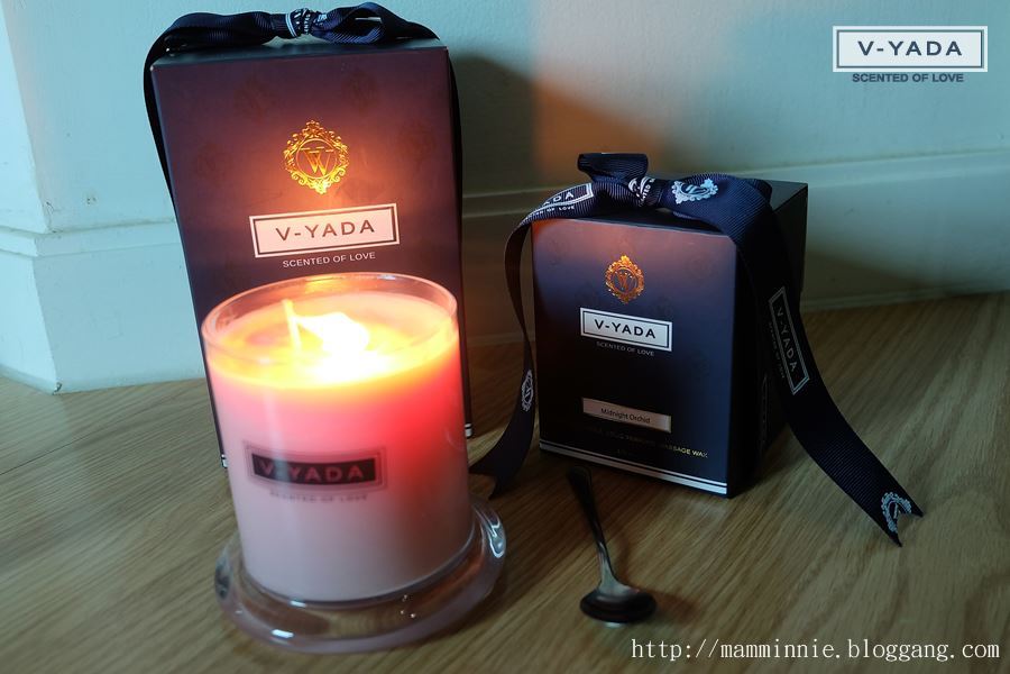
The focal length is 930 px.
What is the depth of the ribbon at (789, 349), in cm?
37.2
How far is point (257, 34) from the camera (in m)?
0.394
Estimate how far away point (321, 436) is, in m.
0.287
